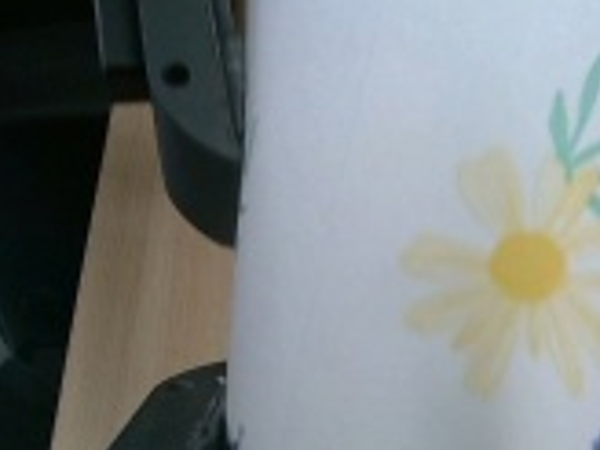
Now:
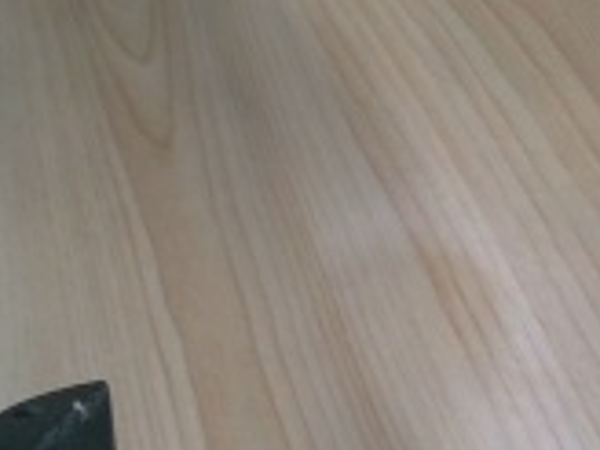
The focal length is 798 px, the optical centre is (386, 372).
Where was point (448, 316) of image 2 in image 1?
out of view
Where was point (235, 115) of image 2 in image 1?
hidden
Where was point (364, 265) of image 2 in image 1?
hidden
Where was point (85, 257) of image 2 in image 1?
hidden
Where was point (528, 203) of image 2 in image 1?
out of view
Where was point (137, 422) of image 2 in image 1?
out of view
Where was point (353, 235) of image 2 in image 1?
hidden
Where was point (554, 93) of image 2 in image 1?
out of view
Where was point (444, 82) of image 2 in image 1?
out of view
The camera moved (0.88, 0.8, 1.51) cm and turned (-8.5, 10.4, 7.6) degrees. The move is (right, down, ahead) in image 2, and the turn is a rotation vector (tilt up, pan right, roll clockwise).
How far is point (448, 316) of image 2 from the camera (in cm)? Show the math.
Match in image 1: out of view, so can't triangulate
Depth ≈ 20.5 cm
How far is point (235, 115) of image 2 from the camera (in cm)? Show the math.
Match in image 1: hidden, so can't triangulate
Depth ≈ 24.2 cm
